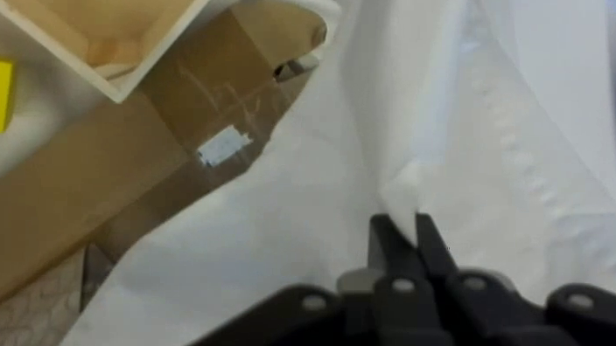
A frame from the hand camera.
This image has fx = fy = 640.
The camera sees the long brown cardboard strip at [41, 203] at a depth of 11.1 inches.
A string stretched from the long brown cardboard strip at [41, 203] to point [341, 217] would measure 6.6 inches.
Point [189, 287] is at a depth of 7.2 inches.
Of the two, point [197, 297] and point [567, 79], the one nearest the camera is point [197, 297].
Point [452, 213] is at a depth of 6.7 inches.
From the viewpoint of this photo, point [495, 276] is 5.3 inches away.
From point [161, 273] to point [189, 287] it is 0.4 inches.
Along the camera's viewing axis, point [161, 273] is 7.3 inches out.
